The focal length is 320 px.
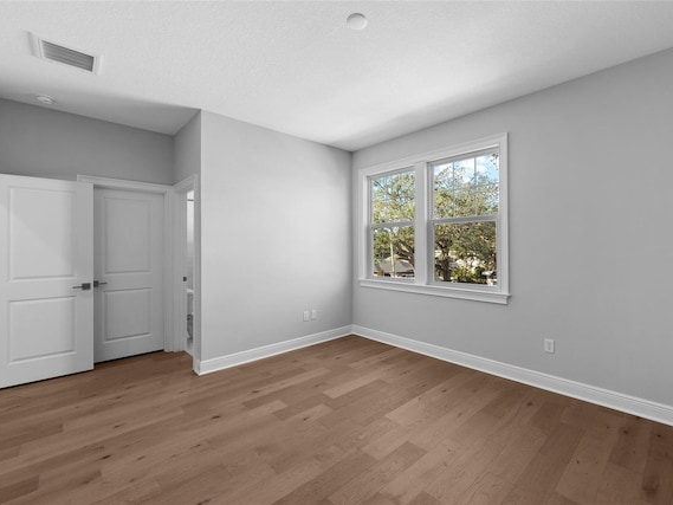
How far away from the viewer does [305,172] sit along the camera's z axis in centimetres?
432

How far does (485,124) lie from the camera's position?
3252mm

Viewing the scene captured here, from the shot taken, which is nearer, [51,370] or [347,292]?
[51,370]

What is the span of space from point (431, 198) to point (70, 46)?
3.48 m

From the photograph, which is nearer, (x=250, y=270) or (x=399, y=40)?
(x=399, y=40)

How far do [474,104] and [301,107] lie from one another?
1.75 metres

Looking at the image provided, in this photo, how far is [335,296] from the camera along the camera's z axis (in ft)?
15.3

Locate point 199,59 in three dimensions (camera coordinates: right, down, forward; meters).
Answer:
(-1.04, -1.47, 2.52)

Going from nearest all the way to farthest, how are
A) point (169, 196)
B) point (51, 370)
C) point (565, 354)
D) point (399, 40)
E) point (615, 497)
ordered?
1. point (615, 497)
2. point (399, 40)
3. point (565, 354)
4. point (51, 370)
5. point (169, 196)

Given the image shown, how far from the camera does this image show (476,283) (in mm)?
3479

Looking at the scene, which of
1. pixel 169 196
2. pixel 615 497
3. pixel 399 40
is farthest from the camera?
pixel 169 196

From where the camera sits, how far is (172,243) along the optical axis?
4.22 meters

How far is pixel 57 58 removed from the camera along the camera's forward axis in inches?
99.5

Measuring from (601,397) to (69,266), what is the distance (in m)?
5.07

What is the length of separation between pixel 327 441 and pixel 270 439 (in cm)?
39

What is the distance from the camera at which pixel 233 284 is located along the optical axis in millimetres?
3655

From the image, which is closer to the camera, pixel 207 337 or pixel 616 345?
pixel 616 345

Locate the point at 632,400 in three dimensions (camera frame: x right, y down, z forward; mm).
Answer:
(2269, 1132, 2373)

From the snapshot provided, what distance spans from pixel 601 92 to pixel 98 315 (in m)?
5.40

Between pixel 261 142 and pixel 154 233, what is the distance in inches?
69.9

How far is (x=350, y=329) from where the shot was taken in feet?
15.8

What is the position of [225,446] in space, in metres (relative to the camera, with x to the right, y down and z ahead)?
(-0.72, 1.27, 2.15)

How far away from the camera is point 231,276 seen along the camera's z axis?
143 inches
